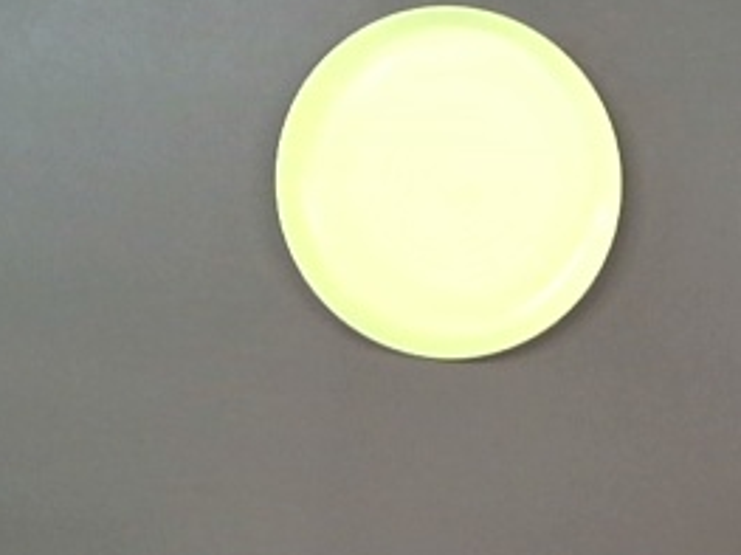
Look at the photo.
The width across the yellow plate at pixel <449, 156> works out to 18.6 centimetres.
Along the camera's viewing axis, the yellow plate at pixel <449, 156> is 59.5 centimetres out.
